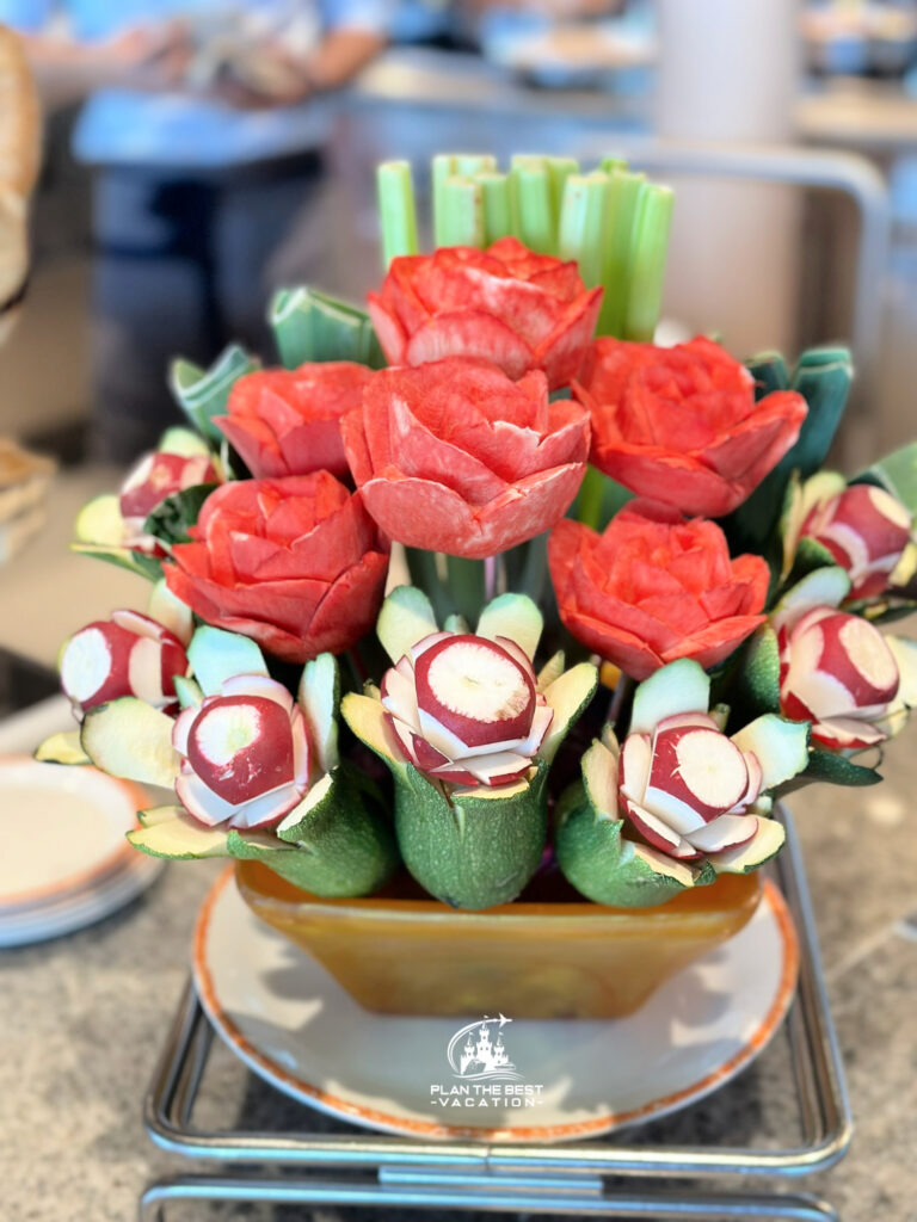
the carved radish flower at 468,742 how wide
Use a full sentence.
The width of the carved radish flower at 468,742 is 10.0 cm.

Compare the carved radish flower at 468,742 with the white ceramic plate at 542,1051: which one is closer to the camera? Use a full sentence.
From the camera's viewpoint, the closer of the carved radish flower at 468,742 and the white ceramic plate at 542,1051 is the carved radish flower.

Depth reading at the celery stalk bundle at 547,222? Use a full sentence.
The distance from the camera to the celery stalk bundle at 547,222 is 78.7 cm.

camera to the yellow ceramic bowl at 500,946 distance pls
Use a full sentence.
From the lens, the yellow ceramic bowl at 500,946 is about 75.1 cm away.

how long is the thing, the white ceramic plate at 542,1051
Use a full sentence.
The estimate for the length of the white ceramic plate at 542,1051 is 22.7 cm.

